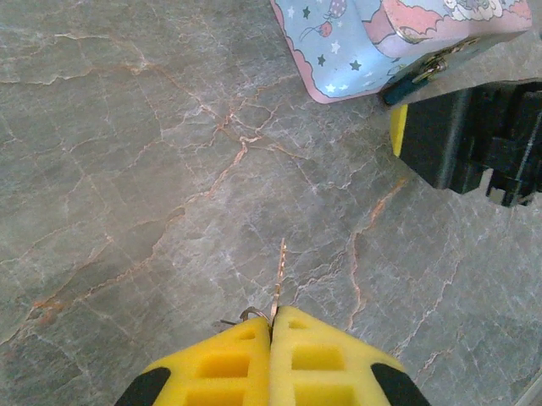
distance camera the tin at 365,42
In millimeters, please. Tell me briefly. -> In camera coordinates, the tin at 365,42 has a depth of 175 mm.
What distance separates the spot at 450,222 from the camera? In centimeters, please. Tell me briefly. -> Along the camera's viewing axis, the spot at 450,222 is 27.1 cm out.
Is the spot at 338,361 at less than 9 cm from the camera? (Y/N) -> Y
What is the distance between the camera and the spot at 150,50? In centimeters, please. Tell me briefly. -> The depth of the spot at 150,50 is 17.8 cm.
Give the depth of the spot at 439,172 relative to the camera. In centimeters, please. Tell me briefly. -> The depth of the spot at 439,172 is 20.2 cm.
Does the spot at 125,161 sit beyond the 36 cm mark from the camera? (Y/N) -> N
